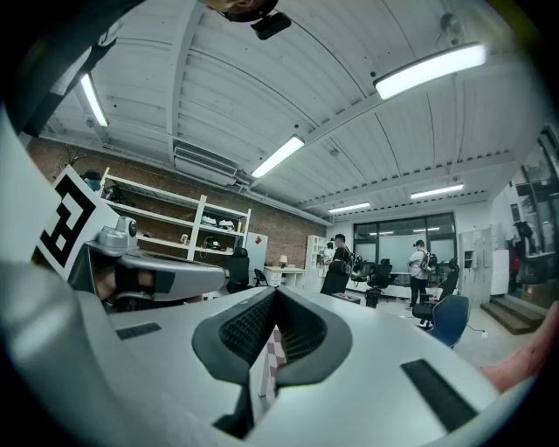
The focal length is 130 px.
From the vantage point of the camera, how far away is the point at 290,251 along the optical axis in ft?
14.469

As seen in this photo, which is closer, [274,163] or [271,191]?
[274,163]

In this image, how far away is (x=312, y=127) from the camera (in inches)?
65.88

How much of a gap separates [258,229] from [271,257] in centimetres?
94.1

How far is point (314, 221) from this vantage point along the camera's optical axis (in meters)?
5.211

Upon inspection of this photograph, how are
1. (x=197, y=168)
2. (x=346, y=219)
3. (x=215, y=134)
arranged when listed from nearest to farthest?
(x=215, y=134)
(x=197, y=168)
(x=346, y=219)

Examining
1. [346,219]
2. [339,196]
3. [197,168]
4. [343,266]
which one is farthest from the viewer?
[346,219]

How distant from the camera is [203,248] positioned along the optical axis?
2273 mm

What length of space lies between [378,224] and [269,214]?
406.2 centimetres

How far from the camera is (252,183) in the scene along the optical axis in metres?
3.169

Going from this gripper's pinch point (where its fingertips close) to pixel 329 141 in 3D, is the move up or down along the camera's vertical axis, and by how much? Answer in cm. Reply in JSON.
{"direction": "up", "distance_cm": 136.4}

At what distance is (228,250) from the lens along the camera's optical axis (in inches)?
110.82

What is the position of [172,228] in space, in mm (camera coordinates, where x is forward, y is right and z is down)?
(2458, -2378, 123)

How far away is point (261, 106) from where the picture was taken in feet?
4.630

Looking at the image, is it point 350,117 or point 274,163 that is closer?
point 350,117

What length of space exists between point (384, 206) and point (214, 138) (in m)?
5.155

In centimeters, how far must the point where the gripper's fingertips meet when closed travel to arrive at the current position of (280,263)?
386.0

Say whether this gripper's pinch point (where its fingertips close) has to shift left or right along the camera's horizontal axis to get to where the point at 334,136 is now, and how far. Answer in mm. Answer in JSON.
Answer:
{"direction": "right", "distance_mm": 857}

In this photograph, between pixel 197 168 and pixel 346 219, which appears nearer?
pixel 197 168

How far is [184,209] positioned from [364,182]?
14.031 feet

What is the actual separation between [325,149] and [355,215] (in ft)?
11.842

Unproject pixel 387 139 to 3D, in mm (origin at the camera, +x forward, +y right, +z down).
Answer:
(1504, 1650, -1288)

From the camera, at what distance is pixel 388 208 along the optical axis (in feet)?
12.622

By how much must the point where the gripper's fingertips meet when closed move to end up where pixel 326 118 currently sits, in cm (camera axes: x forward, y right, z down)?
(136.7, 63.3, -147.6)

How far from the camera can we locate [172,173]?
2.524 meters

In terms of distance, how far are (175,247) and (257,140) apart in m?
2.741

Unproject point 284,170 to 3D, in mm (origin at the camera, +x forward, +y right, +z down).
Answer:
(2876, 94, -1179)
